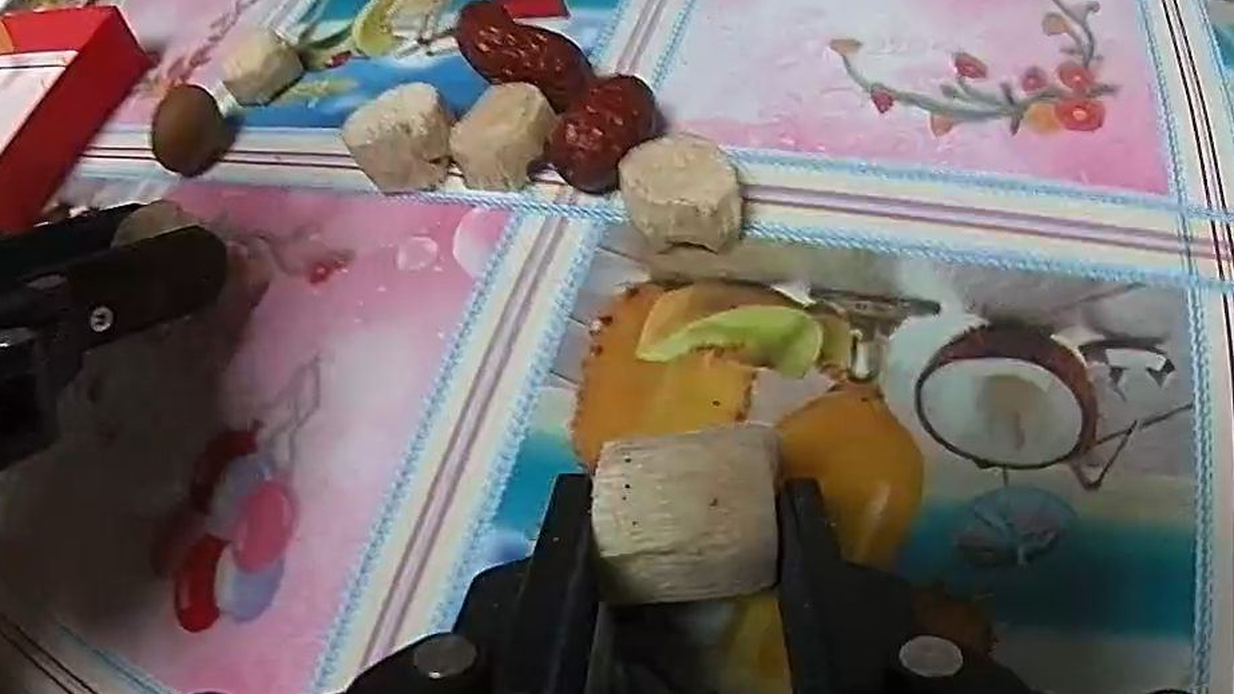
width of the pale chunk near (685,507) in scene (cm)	2.4
